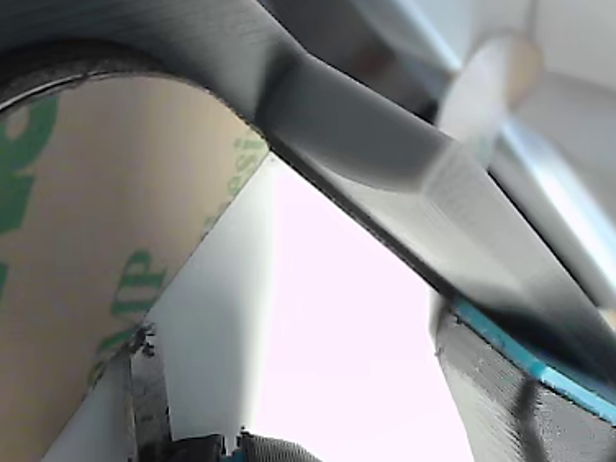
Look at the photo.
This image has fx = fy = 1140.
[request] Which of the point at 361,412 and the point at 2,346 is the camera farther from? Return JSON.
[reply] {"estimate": "point at 361,412"}
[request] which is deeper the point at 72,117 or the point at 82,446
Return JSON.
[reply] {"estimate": "point at 82,446"}
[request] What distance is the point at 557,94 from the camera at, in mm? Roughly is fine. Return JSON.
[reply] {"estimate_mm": 317}
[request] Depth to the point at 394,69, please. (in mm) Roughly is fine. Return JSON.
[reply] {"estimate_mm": 306}
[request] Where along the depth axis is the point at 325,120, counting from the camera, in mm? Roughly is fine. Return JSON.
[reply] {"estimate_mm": 112}
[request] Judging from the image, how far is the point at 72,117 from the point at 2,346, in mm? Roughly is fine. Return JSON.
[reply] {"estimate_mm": 23}
